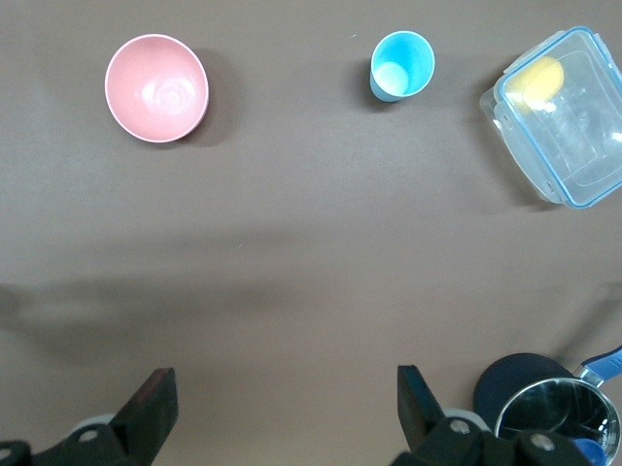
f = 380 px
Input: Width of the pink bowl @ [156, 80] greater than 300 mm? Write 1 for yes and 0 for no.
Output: 0
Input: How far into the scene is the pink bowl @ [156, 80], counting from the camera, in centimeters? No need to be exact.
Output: Roughly 52 cm
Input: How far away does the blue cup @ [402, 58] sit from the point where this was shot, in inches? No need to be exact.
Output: Roughly 20 in
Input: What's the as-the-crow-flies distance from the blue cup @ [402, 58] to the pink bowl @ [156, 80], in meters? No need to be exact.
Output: Roughly 0.34 m
